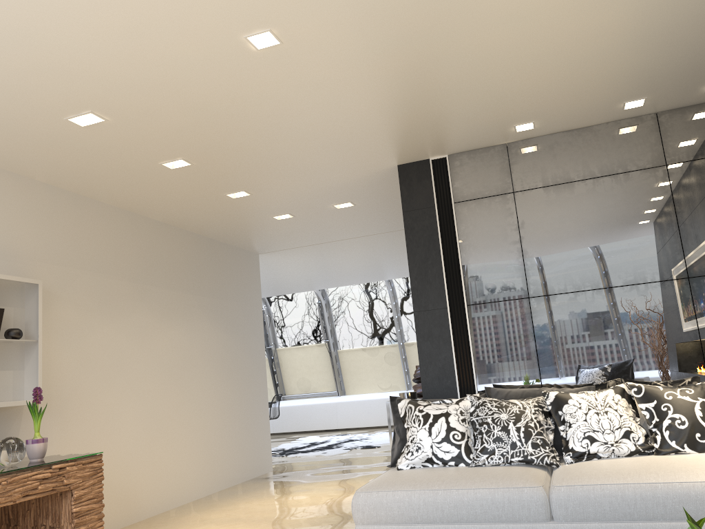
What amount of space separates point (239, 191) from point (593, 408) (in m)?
3.55

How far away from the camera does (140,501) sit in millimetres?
5556

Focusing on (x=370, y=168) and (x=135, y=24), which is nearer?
(x=135, y=24)

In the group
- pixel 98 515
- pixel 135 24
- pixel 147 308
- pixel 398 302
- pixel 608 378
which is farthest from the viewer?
pixel 398 302

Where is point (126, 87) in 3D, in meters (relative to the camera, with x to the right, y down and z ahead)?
(-1.34, -1.05, 3.62)

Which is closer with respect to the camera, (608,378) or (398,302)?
(608,378)

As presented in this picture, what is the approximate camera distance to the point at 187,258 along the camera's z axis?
6844 mm

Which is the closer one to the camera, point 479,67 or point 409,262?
point 479,67

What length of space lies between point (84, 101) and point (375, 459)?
19.7 ft

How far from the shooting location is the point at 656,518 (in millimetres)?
3158

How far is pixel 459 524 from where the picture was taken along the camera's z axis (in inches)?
137

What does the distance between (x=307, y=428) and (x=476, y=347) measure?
29.9 ft

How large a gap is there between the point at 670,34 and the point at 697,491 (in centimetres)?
256

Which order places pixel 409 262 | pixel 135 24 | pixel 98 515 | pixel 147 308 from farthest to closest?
1. pixel 147 308
2. pixel 409 262
3. pixel 98 515
4. pixel 135 24

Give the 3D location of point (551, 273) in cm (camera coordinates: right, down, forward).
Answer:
(157, 7, 484)

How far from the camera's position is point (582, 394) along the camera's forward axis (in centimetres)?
406

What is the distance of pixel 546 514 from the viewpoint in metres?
3.33

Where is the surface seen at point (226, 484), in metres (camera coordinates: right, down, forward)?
(-1.43, 2.49, 6.91)

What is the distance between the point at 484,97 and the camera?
421 centimetres

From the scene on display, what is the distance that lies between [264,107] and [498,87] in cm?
156

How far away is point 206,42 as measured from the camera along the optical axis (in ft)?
10.6

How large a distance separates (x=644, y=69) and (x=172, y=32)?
298 cm

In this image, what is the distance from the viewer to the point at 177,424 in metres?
6.25
